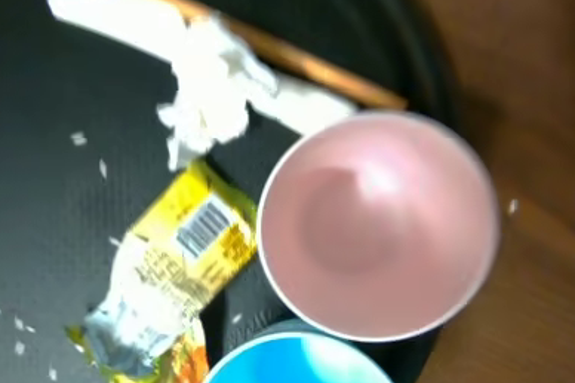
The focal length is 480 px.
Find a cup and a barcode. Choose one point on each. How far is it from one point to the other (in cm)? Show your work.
Cup: at (350, 224), depth: about 22.4 cm
Barcode: at (202, 230), depth: about 23.1 cm
Offset across the image: about 6.9 cm
Depth offset = 23.1 - 22.4 = 0.7 cm
Distance = sqrt(offset across the image^2 + depth offset^2) = sqrt(6.9^2 + 0.7^2) = 6.9 cm
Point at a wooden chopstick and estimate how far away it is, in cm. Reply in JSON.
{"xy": [274, 49], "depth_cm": 23.3}
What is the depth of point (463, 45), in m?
0.23
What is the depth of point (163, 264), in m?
0.23
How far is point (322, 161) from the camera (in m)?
0.18
